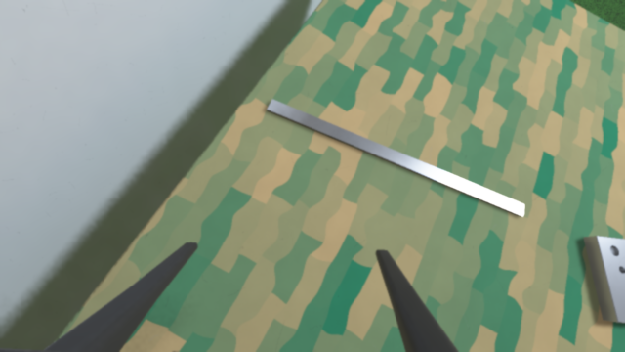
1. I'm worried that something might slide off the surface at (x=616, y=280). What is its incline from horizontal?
~0 deg
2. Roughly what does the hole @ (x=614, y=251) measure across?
~10mm
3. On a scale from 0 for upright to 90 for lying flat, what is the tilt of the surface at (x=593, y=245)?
~1 deg
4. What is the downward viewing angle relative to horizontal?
~69 deg
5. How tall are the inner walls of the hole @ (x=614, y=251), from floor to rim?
~3mm
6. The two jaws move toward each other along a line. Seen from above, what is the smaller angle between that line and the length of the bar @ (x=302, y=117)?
~18 deg
